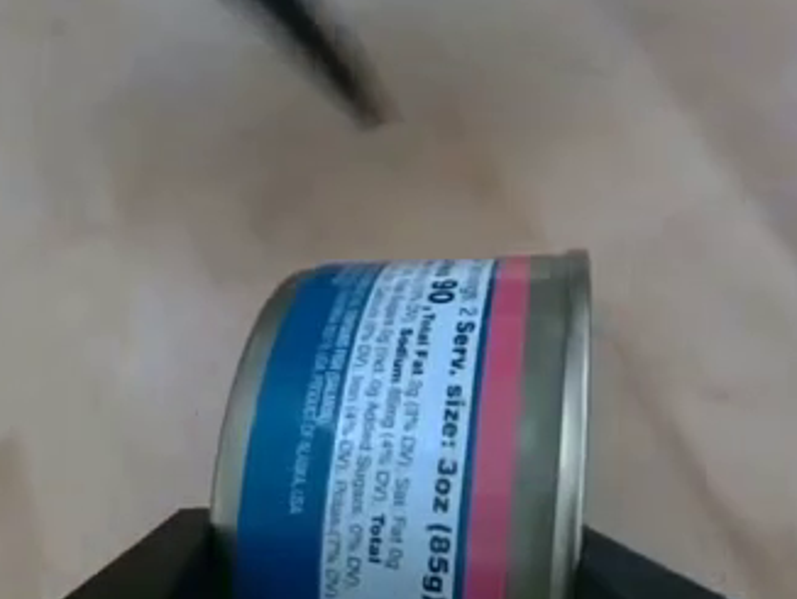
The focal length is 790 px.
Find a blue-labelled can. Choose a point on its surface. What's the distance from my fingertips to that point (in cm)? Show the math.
Where the fingertips would meet: pixel (356, 533), depth: about 11.0 cm
Blue-labelled can: pixel (404, 521), depth: about 8.4 cm
Ahead = object depth - fingertip depth = 8.4 - 11.0 = -2.6 cm
Right of the fingertips: about 0.3 cm
Down from the fingertips: about -0.6 cm
Distance = sqrt(ahead^2 + right^2 + down^2) = sqrt((-2.6)^2 + 0.3^2 + (-0.6)^2) = 2.7 cm
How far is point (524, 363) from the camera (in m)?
0.086
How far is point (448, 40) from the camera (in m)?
0.216
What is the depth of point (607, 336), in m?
0.179
